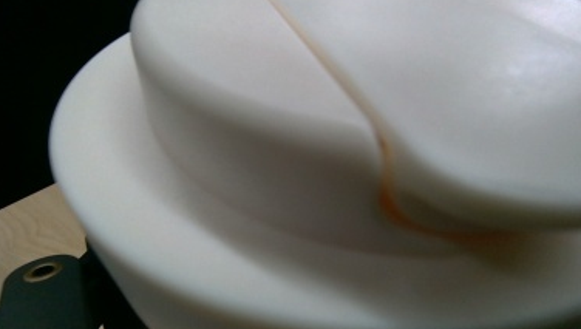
(1) At what distance from the camera does the spot at pixel (x=0, y=283) appear? Answer in m.
Solution: ~0.361 m
(2) What depth does the camera see the spot at pixel (x=11, y=244) at? Answer in m.
Solution: ~0.406 m
(3) The spot at pixel (x=47, y=217) is how far from the camera? Answer in m.
Solution: ~0.445 m
(4) Estimate the distance between the camera and the spot at pixel (x=53, y=252). Answer in m.
Solution: ~0.396 m
